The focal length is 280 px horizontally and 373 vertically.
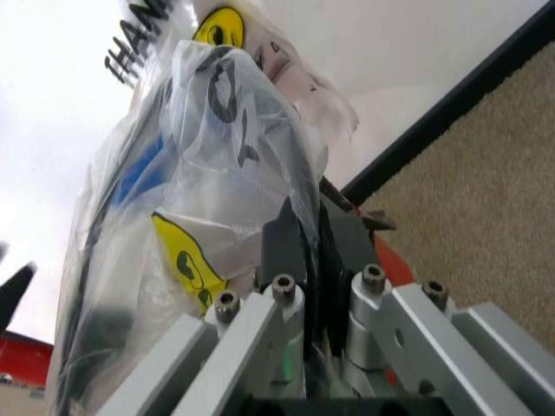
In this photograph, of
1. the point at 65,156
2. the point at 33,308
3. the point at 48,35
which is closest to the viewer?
the point at 48,35

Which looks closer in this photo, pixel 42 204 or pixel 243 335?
pixel 243 335

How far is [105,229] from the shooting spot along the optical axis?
0.183 metres

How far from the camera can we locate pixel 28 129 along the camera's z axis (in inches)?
16.87

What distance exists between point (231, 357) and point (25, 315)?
0.880 meters

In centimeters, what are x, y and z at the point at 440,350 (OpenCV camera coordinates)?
(3.8, 2.4, 6.3)

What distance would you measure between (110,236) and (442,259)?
1.464 feet

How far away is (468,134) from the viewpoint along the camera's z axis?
1.529ft

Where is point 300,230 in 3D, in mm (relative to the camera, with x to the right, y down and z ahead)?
(10, 6, 113)

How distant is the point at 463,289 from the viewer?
1.305ft

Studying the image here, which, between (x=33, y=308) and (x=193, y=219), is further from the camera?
(x=33, y=308)

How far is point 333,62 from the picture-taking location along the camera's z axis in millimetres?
420

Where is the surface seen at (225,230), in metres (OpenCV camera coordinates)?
(-0.026, 0.008, 0.149)

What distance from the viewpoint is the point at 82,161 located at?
0.468m

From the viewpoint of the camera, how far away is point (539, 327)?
0.326 m

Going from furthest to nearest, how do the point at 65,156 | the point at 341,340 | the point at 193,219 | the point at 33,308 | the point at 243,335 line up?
the point at 33,308, the point at 65,156, the point at 193,219, the point at 341,340, the point at 243,335

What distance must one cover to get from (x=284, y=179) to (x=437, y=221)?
42.4 cm

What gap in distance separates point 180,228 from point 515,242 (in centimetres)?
43.6

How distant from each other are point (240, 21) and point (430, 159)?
0.370 m

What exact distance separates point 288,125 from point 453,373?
8.8 cm

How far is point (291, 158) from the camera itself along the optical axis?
0.120 meters

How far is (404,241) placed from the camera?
1.592 feet
